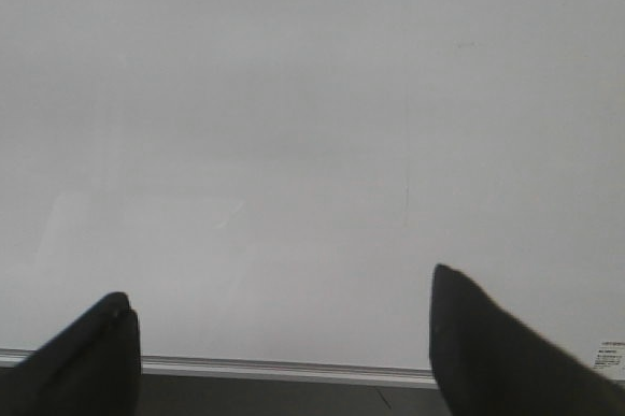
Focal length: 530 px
**You're trying to reach the whiteboard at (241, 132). Move left or right?**
left

**Teleop check — nudging the hand 54 cm forward, would it still be short of the whiteboard? Write 1 for yes and 0 for no.**
0

